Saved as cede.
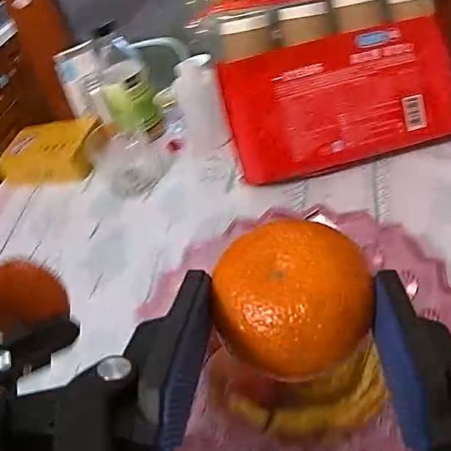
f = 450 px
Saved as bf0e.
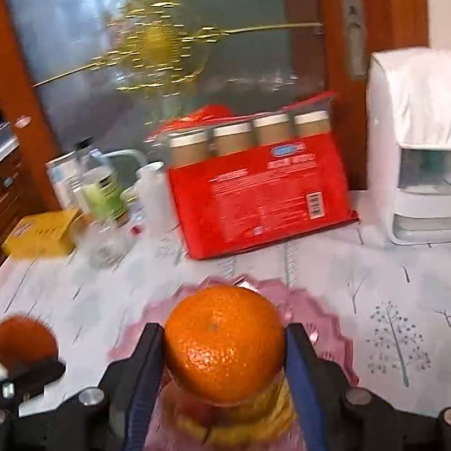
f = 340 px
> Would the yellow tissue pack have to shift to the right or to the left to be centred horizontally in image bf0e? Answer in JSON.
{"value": "right"}
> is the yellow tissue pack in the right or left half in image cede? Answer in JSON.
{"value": "left"}
